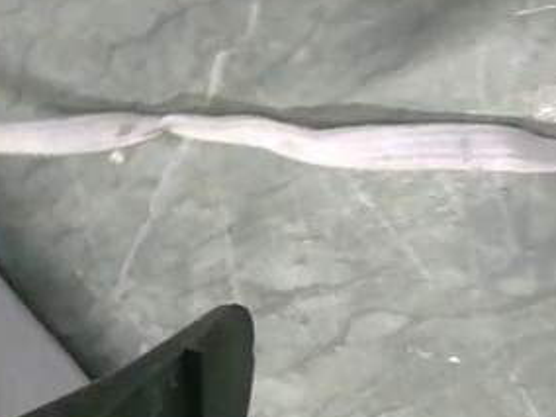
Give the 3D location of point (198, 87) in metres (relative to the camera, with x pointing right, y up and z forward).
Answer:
(-0.016, 0.026, 0.193)

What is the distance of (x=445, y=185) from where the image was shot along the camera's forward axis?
0.179 metres

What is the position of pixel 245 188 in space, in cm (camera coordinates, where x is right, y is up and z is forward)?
(-0.7, 0.5, 20.4)

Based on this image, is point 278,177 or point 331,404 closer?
point 278,177

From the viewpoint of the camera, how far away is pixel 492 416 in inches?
8.41

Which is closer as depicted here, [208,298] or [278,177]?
[278,177]

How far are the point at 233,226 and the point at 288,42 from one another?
0.055 m

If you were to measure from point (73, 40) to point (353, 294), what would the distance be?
0.283 ft

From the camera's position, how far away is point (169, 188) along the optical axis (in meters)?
0.215

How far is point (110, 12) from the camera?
0.627ft

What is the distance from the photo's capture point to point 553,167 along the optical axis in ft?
0.539

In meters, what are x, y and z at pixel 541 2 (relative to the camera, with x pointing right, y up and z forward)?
(0.047, 0.037, 0.147)

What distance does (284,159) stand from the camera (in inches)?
7.64

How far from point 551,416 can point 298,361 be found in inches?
2.72

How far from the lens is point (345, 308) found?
0.213 metres

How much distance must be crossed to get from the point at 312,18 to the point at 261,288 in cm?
7.8

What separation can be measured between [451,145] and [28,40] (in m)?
0.100

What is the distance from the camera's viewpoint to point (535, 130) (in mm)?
162

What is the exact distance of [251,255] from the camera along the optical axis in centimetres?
21.6

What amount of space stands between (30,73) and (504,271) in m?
0.119
